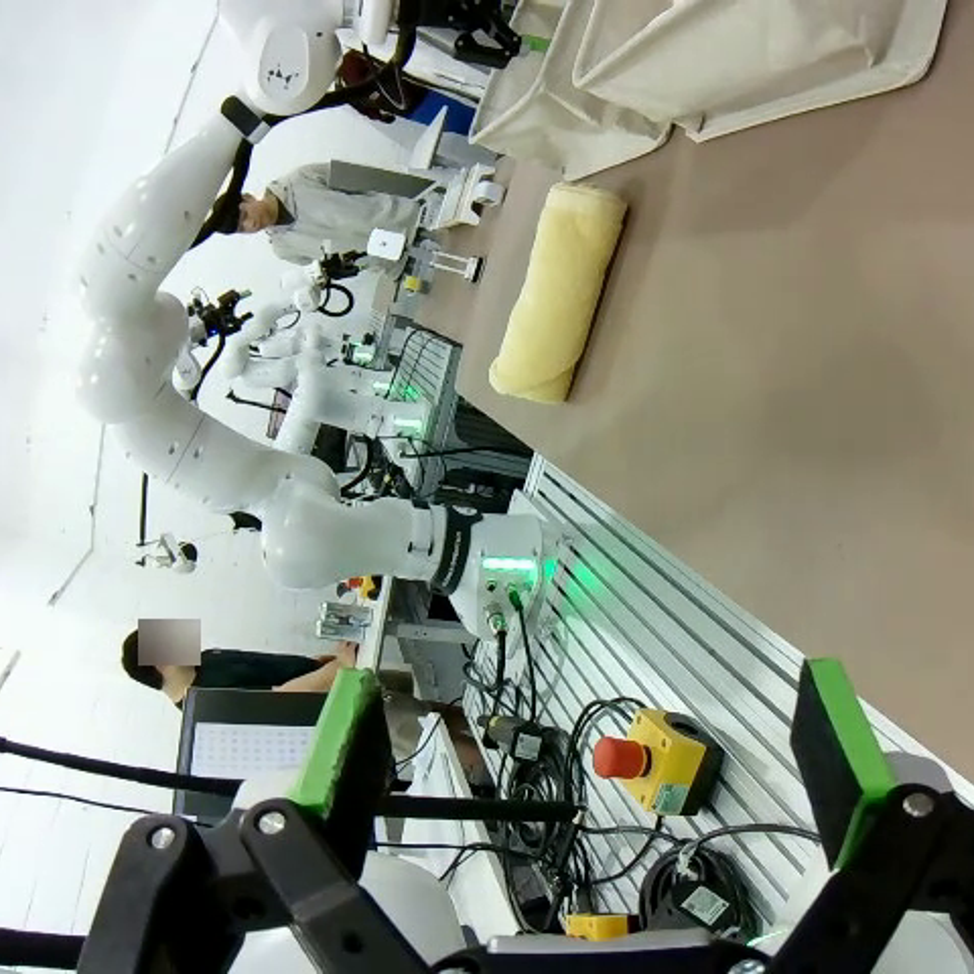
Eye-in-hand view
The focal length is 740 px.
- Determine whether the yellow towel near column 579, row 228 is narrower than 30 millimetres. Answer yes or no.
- No
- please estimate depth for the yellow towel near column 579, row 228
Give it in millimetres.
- 644 millimetres
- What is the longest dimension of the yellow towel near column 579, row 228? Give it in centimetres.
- 20.6 centimetres
